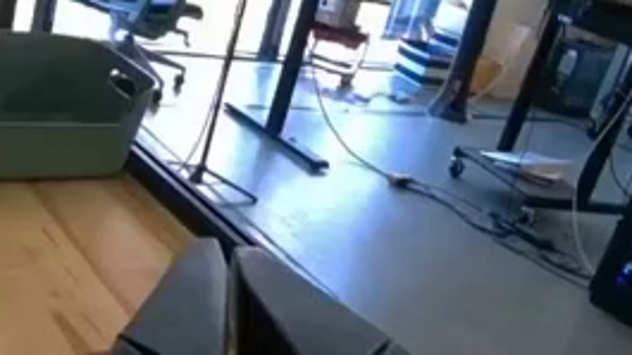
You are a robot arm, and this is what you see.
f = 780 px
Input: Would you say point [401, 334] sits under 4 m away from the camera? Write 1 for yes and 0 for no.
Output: 1
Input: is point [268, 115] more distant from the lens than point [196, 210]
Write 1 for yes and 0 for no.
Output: 1
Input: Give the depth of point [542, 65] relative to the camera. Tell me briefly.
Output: The camera is 3.82 m from point [542, 65].
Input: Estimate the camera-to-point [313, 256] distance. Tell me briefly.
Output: Roughly 2.61 m.
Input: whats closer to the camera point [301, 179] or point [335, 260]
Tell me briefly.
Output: That's point [335, 260].
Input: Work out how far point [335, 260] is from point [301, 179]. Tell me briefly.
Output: About 0.65 m apart.
